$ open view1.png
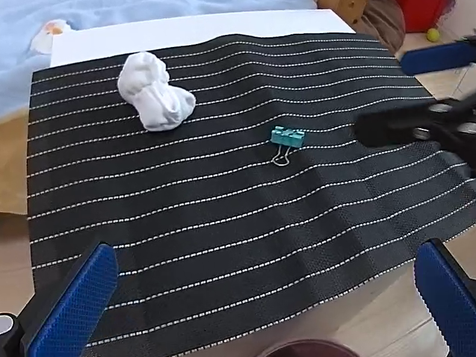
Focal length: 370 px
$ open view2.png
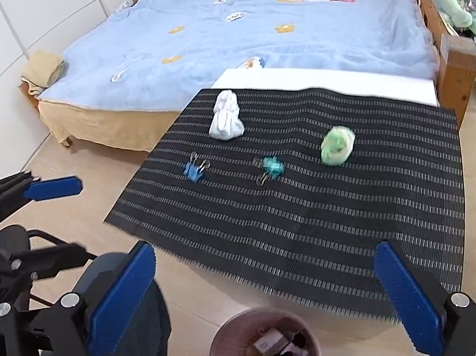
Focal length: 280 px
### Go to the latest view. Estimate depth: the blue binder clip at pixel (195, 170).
around 13.6 inches

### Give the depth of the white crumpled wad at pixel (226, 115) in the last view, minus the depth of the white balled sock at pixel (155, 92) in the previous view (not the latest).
3.3 inches

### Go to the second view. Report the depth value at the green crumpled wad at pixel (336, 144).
around 11.6 inches

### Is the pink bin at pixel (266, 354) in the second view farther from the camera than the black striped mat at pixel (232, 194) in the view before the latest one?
yes

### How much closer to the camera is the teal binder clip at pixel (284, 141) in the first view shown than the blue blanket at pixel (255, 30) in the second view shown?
21.0 inches

